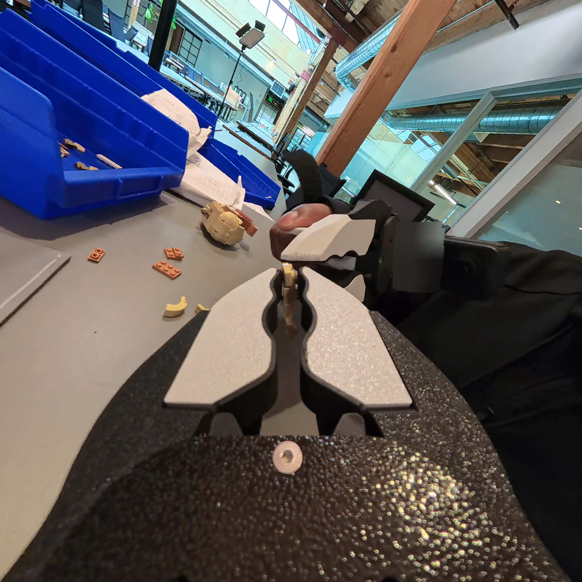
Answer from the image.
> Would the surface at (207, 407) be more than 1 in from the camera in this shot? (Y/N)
Y
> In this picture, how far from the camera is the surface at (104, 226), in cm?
I'd estimate 25.6 cm.
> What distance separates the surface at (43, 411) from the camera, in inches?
I'd say 5.0 in.
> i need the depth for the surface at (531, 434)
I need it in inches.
Roughly 9.1 in from the viewpoint.
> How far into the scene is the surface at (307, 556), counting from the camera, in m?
Close to 0.038 m.
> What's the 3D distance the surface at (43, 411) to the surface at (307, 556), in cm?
Around 15.9 cm.
